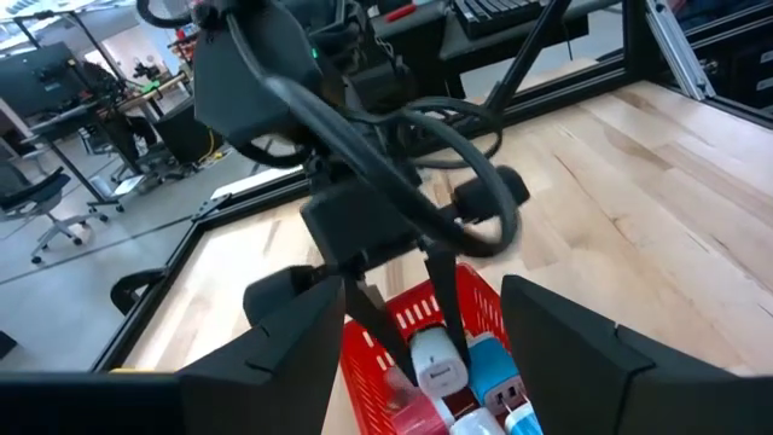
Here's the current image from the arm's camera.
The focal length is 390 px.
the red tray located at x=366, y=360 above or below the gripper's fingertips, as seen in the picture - below
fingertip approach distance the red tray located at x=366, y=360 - 13 cm
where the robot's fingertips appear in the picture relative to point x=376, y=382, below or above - above
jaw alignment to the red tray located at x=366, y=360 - 3 cm to the left, 13 cm down
